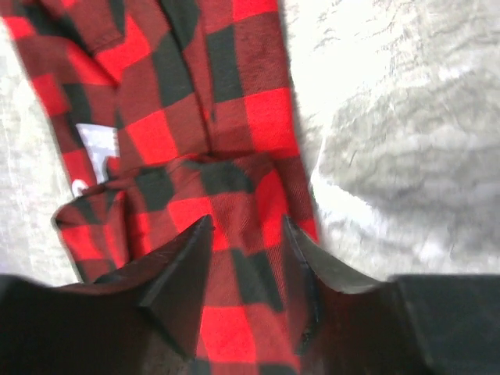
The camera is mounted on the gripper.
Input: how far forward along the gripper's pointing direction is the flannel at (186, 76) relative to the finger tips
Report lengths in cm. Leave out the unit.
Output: 9.3
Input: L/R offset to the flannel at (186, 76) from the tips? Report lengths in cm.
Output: left 3.9
